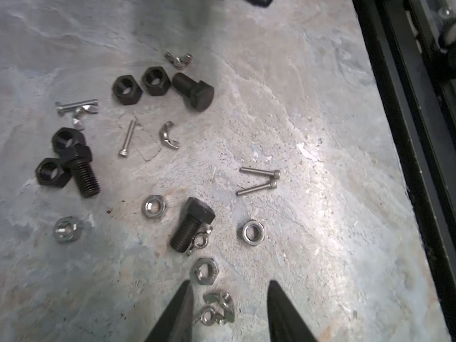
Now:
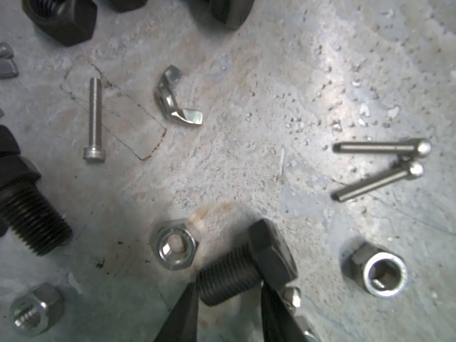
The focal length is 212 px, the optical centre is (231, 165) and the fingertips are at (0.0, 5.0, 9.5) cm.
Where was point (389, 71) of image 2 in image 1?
[268, 139]
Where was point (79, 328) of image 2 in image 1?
[85, 247]
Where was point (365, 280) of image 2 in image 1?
[243, 232]
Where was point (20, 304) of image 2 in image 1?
[63, 222]
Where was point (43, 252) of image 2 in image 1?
[85, 194]
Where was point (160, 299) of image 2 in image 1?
[136, 236]
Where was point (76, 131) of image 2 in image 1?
[117, 142]
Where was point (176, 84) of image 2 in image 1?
[170, 129]
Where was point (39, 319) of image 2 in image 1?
[69, 232]
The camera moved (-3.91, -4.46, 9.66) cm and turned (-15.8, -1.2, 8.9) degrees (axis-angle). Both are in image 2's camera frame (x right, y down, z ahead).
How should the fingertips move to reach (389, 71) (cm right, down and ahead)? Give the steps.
Same point in image 1: (268, 139)
Lens distortion: small
With the camera's turn undone = (268, 139) rotated by (15.8, 1.2, -8.9) degrees = (266, 69)
Disparity in x = 266 - 389 = -123 px
Pixels from centre = 266 - 231 = 35 px
Depth = (focal length * move right - pixels from centre * move ahead) / disparity = (212 * (-3.91) - 35 * 9.66) / (-123) = (-828.92 - 338.1) / (-123) = -1167.02 / (-123) = 9.5 cm
Right of the camera ≈ 7.1 cm
Down from the camera ≈ -4.0 cm
From the fingertips = (right, down, depth) - fingertips = (7.1, -4.0, 9.5) - (0.0, 5.0, 9.5) = (7.1, -9.0, 0.0) cm
Between the fingers? no
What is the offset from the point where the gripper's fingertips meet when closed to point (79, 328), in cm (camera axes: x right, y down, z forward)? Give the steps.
Same point in image 1: (85, 247)
Lens distortion: small
With the camera's turn undone = (85, 247) rotated by (15.8, 1.2, -8.9) degrees = (111, 203)
Disparity in y = 203 - 328 = -125 px
Pixels from centre = 203 - 165 = 38 px
Depth = (focal length * move down - pixels from centre * move ahead) / disparity = (212 * (-4.46) - 38 * 9.66) / (-125) = (-945.52 - 367.08) / (-125) = -1312.6 / (-125) = 10.5 cm
Right of the camera ≈ -7.6 cm
Down from the camera ≈ 7.6 cm
From the fingertips = (right, down, depth) - fingertips = (-7.6, 7.6, 10.5) - (0.0, 5.0, 9.5) = (-7.6, 2.6, 1.0) cm
Between the fingers? no
